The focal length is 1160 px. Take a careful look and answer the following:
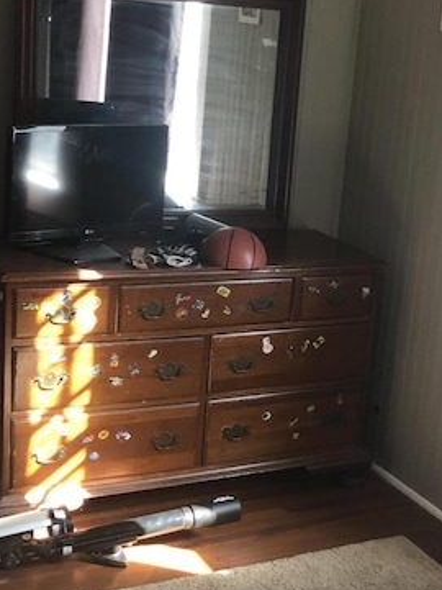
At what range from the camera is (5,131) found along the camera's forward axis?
11.7 feet

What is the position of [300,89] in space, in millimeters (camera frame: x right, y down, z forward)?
(280, -716, 4068)

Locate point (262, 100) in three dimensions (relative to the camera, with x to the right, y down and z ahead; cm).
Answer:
(15, -66, 400)

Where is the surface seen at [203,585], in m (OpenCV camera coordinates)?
(-0.05, 0.81, 3.21)

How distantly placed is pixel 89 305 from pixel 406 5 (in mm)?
1486

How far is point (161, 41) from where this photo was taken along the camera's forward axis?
149 inches

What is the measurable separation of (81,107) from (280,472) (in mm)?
1397

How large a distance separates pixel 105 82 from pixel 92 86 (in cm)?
5

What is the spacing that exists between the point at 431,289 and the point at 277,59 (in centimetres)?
94

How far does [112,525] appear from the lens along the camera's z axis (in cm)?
333

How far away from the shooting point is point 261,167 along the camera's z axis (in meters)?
4.07

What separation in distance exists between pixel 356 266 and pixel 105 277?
2.83 ft

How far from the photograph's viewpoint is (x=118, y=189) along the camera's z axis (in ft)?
12.0

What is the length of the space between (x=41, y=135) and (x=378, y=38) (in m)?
1.28

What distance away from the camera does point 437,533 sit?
366cm

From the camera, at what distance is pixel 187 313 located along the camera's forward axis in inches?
140

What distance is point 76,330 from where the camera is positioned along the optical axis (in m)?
3.42

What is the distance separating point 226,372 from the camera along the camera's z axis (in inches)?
144
